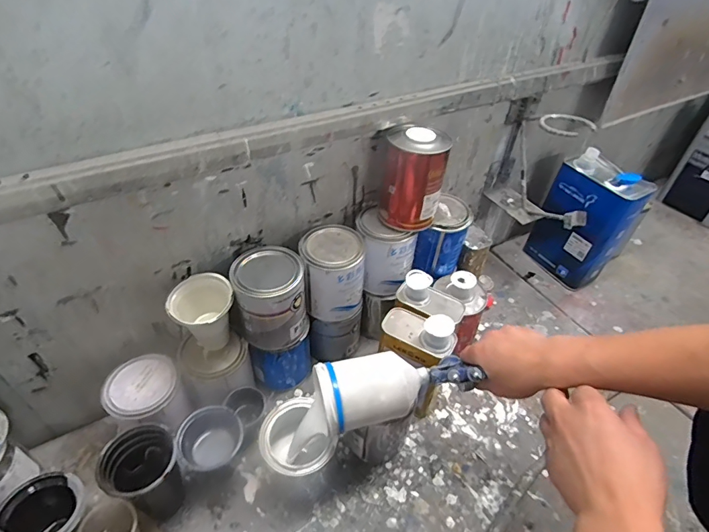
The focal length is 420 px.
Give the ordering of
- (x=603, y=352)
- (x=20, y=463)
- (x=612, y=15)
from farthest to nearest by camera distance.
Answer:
(x=612, y=15), (x=20, y=463), (x=603, y=352)

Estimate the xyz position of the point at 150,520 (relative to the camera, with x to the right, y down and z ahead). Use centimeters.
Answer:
(-29.8, 37.2, 61.3)

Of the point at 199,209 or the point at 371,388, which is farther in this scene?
the point at 199,209

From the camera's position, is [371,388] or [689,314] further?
[689,314]

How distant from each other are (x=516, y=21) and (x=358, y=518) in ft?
2.721

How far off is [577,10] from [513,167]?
0.302m

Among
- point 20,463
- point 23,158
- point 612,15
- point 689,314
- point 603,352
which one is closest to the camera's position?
point 603,352

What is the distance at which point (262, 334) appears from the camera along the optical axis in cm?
66.7

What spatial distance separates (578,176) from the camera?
897 mm

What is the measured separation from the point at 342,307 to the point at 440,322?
170 millimetres

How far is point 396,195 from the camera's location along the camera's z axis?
690 millimetres

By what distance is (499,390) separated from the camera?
49.0 cm

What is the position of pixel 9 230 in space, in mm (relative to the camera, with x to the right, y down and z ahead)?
(-395, -41, 480)

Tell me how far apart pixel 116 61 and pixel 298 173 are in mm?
278

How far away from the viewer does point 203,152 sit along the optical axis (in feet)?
1.650

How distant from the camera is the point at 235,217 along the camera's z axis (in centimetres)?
63.0

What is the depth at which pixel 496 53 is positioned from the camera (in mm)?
715

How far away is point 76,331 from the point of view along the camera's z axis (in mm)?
617

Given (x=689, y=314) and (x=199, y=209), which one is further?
(x=689, y=314)

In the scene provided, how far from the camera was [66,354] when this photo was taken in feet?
2.064

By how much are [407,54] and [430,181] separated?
7.41 inches

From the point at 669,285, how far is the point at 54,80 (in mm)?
1291

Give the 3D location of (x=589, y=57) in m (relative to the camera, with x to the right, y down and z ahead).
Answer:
(0.468, -0.414, 0.834)
